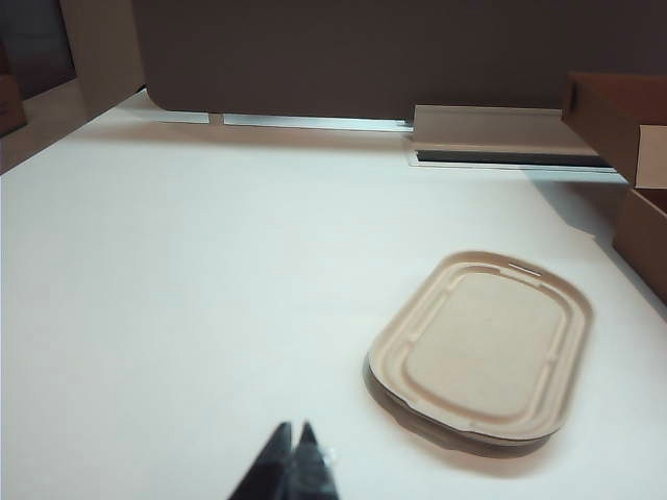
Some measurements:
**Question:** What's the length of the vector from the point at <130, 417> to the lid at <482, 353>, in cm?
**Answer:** 22.6 cm

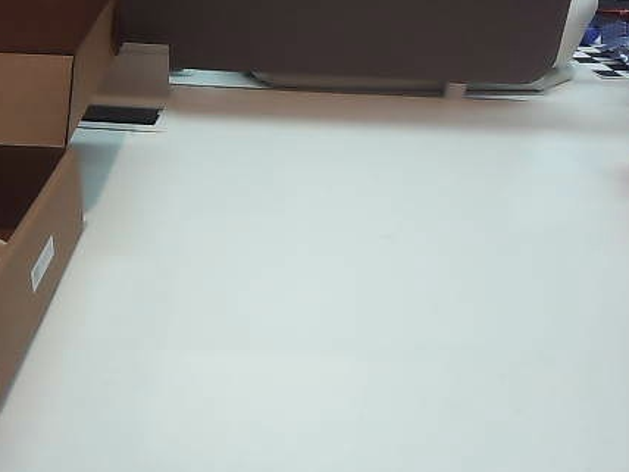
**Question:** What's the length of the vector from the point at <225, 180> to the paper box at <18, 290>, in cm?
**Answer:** 24.5 cm

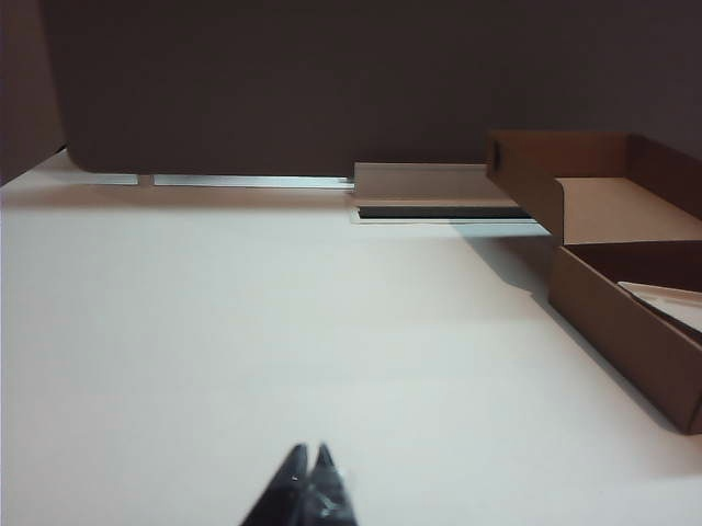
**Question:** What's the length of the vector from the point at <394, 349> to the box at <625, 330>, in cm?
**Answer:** 18.1 cm

